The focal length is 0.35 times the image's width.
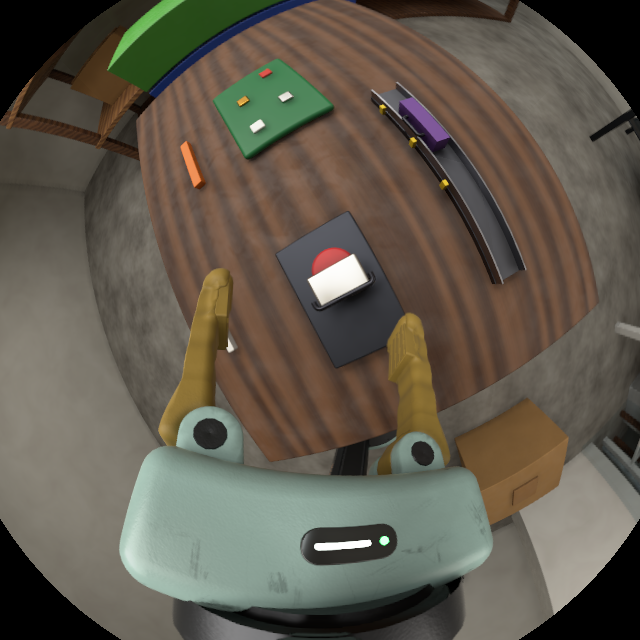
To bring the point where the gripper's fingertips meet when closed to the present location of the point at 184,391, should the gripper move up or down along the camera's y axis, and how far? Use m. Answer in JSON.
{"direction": "down", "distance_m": 0.028}

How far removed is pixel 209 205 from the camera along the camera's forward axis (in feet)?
1.013

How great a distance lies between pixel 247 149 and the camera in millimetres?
265

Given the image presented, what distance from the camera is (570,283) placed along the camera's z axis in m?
0.195

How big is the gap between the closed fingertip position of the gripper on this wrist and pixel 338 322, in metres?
0.144

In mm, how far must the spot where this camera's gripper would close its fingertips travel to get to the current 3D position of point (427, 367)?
71

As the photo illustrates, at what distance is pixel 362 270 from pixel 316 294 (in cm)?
5.5

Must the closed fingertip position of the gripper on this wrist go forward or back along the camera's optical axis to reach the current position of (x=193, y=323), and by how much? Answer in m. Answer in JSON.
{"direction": "back", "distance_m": 0.053}

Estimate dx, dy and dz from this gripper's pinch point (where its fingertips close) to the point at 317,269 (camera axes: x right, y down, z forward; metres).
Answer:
(-0.001, -0.051, 0.116)

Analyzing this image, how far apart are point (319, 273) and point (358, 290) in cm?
4.5

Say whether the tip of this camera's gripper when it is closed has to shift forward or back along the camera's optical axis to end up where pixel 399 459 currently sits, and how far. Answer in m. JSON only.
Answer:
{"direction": "back", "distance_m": 0.078}

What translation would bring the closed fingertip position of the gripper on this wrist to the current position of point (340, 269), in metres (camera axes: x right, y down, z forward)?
(0.023, -0.047, 0.096)

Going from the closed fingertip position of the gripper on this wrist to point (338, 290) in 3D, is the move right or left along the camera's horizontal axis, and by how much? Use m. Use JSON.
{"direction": "right", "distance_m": 0.021}

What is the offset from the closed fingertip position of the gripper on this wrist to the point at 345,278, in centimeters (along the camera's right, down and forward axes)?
(2.8, -3.7, 9.7)

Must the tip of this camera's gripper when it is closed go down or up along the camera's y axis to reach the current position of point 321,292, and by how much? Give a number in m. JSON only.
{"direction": "up", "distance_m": 0.023}

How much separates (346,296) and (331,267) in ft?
0.113

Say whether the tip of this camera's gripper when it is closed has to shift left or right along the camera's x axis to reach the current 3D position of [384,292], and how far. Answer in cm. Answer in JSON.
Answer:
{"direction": "right", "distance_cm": 7.8}

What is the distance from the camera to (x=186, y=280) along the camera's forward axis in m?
0.341

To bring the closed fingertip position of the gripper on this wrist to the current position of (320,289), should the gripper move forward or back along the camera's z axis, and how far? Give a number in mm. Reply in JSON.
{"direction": "forward", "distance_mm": 105}

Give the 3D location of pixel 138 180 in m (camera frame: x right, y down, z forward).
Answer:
(-1.516, -1.165, 1.206)
